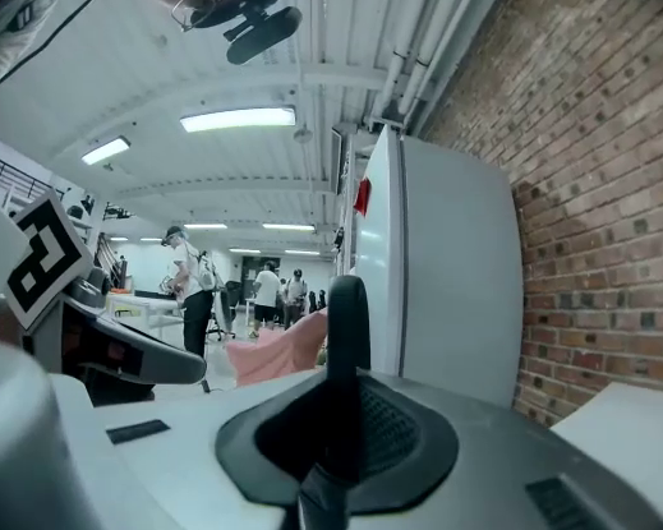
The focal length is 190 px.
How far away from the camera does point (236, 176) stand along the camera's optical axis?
121.66 inches

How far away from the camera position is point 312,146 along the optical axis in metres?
2.388

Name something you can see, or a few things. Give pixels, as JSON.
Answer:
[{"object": "black umbrella", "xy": [345, 333]}]

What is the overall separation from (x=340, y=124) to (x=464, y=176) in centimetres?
180.8

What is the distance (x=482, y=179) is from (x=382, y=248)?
0.480 m

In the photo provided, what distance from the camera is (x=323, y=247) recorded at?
156.89 inches

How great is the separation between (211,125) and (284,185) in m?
1.636

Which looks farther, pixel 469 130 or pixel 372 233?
pixel 469 130

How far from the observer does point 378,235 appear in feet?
1.923

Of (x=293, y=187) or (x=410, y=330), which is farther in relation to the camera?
(x=293, y=187)

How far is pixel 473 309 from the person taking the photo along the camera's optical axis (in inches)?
18.83

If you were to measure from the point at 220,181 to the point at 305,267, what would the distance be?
7.633ft

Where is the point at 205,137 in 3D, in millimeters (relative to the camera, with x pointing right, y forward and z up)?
(-1707, 2123, 1723)

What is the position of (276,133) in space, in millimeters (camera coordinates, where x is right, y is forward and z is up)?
(-703, 2163, 1654)

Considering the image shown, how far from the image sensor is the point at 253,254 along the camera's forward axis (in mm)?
4046

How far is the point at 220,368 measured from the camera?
2.061 metres

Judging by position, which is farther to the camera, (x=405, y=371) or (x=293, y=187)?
(x=293, y=187)

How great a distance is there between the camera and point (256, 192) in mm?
3237
